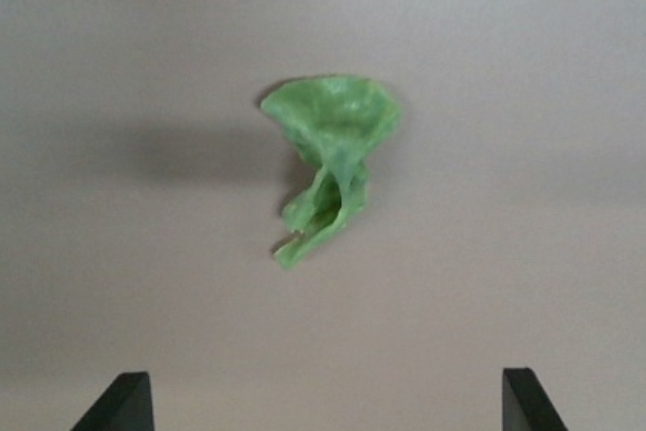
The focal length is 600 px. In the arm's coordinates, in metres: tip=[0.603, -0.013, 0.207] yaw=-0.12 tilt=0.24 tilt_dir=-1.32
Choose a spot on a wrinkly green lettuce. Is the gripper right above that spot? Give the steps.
Wrinkly green lettuce: pixel (336, 119)
Spot straight below the gripper: (315, 154)
Error right in the image ≈ 0.013 m
Error up in the image ≈ 0.020 m
Image right, in the arm's axes = (cos(yaw), sin(yaw)) = (cos(-0.12), sin(-0.12)) = (0.993, -0.120)
Image up, in the arm's axes = (-sin(yaw), cos(yaw)) = (0.120, 0.993)
Move = error right * image right + error up * image up = 0.013 * (0.993, -0.120) + 0.020 * (0.120, 0.993) = (0.015, 0.018) m
Goal = tip + move = (0.603, -0.013) + (0.015, 0.018) = (0.618, 0.005) m
Length of the move = sqrt(0.015^2 + 0.018^2) = 0.023 m
Lined up (within 0.02 m)? 0.023 >= 0.02, so no
